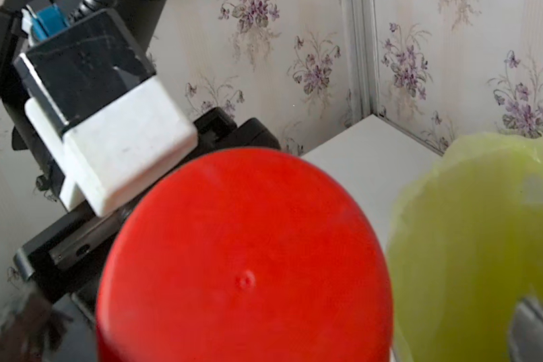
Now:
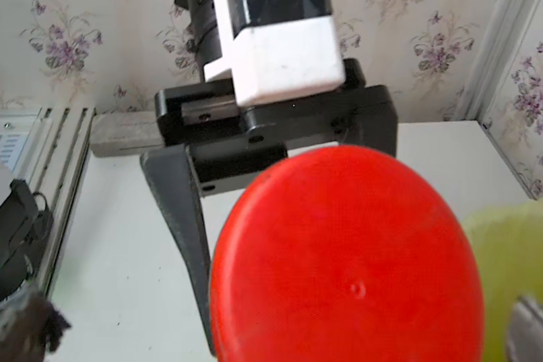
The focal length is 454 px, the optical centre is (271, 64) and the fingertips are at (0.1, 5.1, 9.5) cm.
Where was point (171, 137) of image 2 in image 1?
[54, 294]
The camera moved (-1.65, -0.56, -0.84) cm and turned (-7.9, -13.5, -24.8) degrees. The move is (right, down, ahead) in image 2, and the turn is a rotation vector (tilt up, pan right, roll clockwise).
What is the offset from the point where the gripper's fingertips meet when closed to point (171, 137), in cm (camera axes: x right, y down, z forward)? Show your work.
Same point in image 1: (54, 294)
Lens distortion: small, but non-square pixels can throw off triangulation
Estimated depth ~ 21.9 cm
Right of the camera ~ -4.8 cm
Down from the camera ~ 3.3 cm
Offset = (right, down, depth) - fingertips = (-4.8, 3.3, 21.9) - (0.1, 5.1, 9.5) = (-4.9, -1.8, 12.4) cm
Would closing now pinch that exact spot? no
